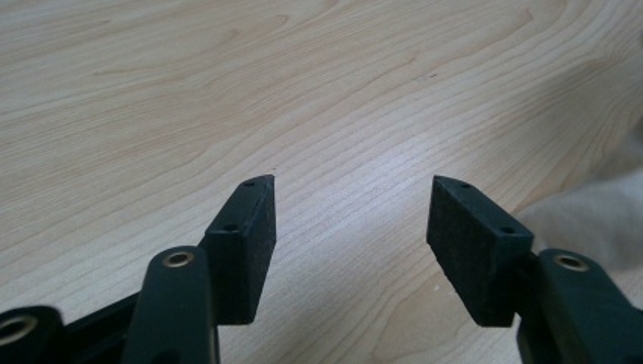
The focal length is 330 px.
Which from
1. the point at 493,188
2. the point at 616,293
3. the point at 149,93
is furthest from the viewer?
the point at 149,93

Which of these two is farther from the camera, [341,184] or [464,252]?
[341,184]

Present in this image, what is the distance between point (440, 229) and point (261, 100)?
144 millimetres

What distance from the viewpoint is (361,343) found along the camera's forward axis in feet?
0.43

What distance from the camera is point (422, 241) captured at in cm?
15.5

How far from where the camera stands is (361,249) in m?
0.15

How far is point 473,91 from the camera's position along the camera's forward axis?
216 mm

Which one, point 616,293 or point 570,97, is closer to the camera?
point 616,293

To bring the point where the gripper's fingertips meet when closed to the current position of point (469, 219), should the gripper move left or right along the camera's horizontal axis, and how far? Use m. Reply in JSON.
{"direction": "right", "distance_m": 0.026}

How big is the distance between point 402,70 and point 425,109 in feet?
0.13

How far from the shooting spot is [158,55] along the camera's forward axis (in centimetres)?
22.3

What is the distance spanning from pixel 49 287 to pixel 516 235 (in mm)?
172

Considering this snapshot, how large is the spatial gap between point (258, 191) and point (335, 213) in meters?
0.08

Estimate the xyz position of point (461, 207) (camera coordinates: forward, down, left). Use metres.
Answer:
(0.084, 0.006, -0.036)

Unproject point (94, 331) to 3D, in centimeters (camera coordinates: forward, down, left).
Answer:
(6.1, 2.8, 4.2)

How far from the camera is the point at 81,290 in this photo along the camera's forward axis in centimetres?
13.6

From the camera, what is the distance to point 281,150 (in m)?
0.18

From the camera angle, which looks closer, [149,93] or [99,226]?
[99,226]

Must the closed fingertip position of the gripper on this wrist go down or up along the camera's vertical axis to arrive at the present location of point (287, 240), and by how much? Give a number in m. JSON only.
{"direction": "down", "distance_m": 0.019}

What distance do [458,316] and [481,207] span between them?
7.7cm

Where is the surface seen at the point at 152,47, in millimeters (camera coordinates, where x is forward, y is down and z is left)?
(227, -94, 118)

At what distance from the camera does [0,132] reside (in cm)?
17.9

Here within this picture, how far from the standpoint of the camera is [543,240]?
0.525ft

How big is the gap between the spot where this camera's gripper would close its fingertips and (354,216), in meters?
0.05

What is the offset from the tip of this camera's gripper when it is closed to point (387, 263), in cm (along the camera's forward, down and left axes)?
(3.5, 2.9, -2.0)

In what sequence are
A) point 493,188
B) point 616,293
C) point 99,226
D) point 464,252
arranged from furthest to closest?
point 493,188, point 99,226, point 464,252, point 616,293

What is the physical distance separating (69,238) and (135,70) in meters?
0.12
